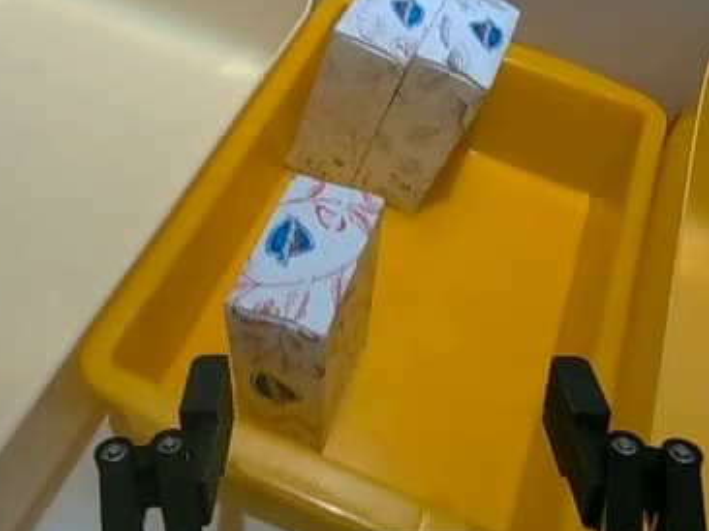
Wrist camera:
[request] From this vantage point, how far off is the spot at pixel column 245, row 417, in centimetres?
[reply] 30.7 centimetres
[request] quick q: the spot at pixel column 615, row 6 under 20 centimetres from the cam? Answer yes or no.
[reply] no
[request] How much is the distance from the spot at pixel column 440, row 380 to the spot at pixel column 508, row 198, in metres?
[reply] 0.116 metres
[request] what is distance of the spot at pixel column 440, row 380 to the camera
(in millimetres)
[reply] 352 millimetres
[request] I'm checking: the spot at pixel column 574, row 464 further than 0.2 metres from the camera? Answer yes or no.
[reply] no
